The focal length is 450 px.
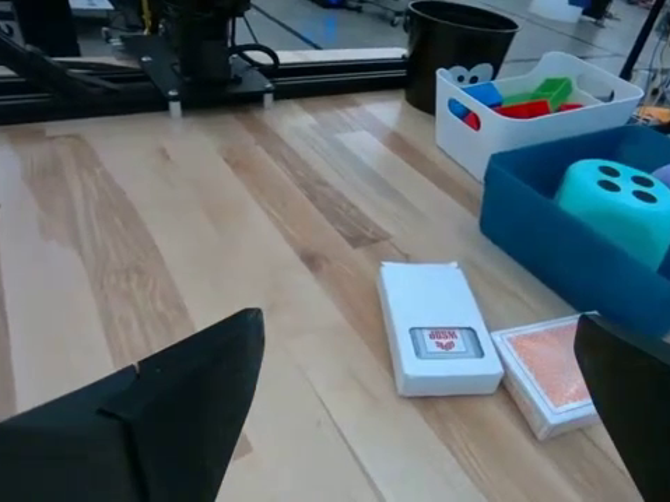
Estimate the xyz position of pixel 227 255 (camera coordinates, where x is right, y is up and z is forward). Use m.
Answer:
(-0.078, -0.003, 0.343)

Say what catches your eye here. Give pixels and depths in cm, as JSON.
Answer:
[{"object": "black cup", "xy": [456, 48], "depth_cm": 53.7}]

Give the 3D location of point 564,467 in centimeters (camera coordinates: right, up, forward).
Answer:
(12.4, -11.7, 23.2)

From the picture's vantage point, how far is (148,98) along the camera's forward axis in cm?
50.2

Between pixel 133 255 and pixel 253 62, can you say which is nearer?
pixel 133 255

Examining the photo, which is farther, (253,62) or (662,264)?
(253,62)

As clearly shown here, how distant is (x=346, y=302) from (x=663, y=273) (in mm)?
269

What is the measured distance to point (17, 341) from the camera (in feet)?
0.881

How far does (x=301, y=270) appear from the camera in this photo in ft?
1.103

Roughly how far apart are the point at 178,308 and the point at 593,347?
257 mm

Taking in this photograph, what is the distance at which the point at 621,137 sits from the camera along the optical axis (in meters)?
0.469

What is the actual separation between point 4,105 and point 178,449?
0.494 meters

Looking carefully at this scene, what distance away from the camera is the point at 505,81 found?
1.728ft

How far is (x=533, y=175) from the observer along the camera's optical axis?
1.359ft

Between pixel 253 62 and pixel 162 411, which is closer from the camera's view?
pixel 162 411

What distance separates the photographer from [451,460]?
0.232 m

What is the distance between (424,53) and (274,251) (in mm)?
368

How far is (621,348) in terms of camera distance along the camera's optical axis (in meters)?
0.084
